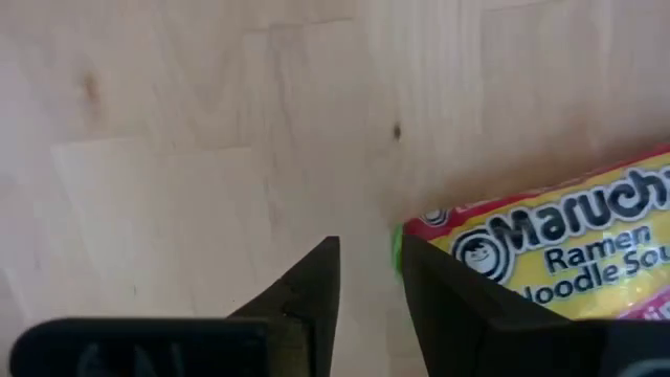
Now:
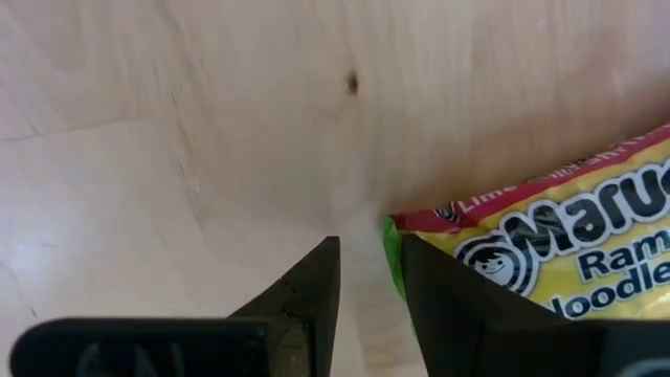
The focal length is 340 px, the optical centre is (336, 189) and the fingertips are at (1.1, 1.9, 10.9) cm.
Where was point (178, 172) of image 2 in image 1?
[264, 186]
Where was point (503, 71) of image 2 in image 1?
[504, 127]
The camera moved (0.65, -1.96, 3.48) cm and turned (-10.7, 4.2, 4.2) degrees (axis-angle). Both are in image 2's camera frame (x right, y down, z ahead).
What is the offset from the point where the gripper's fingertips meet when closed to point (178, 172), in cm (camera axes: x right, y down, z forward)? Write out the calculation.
Match in image 1: (264, 186)
Lens distortion: small
Without the rotation = (264, 186) rotated by (10.7, -4.2, -4.2) degrees = (233, 127)
Parallax in x = 233 - 178 = 55 px
Pixels from centre = 233 - 336 = -103 px
Depth = (focal length * move right - pixels from centre * move ahead) / parallax = (340 * 0.65 - (-103) * 3.48) / 55 = (221 - (-358.44)) / 55 = 579.44 / 55 = 10.5 cm
Right of the camera = (x - centre x) * depth / focal length = (178 - 336) * 10.5 / 340 = -4.9 cm
Down from the camera = (y - centre y) * depth / focal length = (172 - 189) * 10.5 / 340 = -0.5 cm
Offset = (right, down, depth) - fingertips = (-4.9, -0.5, 10.5) - (1.1, 1.9, 10.9) = (-6.0, -2.4, -0.4) cm
If I closed now, would that point be between the fingertips? no
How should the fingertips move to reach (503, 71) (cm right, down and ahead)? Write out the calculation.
Match in image 1: (504, 127)
Lens distortion: small
Without the rotation = (504, 127) rotated by (10.7, -4.2, -4.2) degrees = (475, 50)
Parallax in x = 475 - 503 = -28 px
Pixels from centre = 475 - 336 = 139 px
Depth = (focal length * move right - pixels from centre * move ahead) / parallax = (340 * 0.65 - 139 * 3.48) / (-28) = (221 - 483.72) / (-28) = -262.72 / (-28) = 9.4 cm
Right of the camera = (x - centre x) * depth / focal length = (503 - 336) * 9.4 / 340 = 4.6 cm
Down from the camera = (y - centre y) * depth / focal length = (71 - 189) * 9.4 / 340 = -3.3 cm
Offset = (right, down, depth) - fingertips = (4.6, -3.3, 9.4) - (1.1, 1.9, 10.9) = (3.5, -5.2, -1.5) cm
If I closed now, would that point be between the fingertips? no
